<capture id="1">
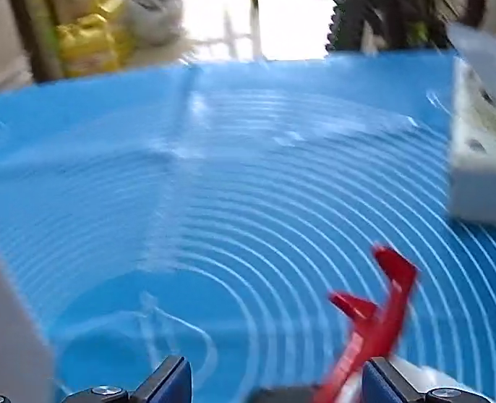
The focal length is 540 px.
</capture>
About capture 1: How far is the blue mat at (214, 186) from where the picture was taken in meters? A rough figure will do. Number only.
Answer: 0.39
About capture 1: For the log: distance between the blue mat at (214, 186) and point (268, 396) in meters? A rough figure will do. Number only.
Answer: 0.20
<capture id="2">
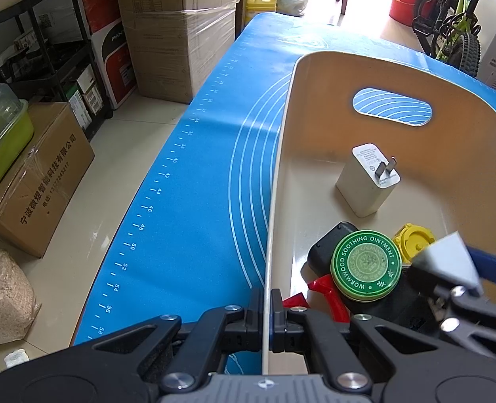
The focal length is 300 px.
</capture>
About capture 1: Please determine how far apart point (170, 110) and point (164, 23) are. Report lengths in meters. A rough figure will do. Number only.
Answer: 1.33
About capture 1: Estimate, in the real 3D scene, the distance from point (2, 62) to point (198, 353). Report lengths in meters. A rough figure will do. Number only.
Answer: 1.04
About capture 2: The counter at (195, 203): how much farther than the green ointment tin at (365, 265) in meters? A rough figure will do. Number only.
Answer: 0.09
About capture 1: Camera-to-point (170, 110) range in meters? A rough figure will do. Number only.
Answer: 0.48
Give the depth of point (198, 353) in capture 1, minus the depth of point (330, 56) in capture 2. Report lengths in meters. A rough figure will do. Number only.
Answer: 0.07
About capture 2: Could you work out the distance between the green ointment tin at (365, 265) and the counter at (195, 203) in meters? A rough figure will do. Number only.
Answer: 0.16
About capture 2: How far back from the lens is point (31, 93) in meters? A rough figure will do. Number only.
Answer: 0.70
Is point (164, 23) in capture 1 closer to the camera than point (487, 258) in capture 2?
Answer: nope
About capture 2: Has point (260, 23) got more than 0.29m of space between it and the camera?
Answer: yep
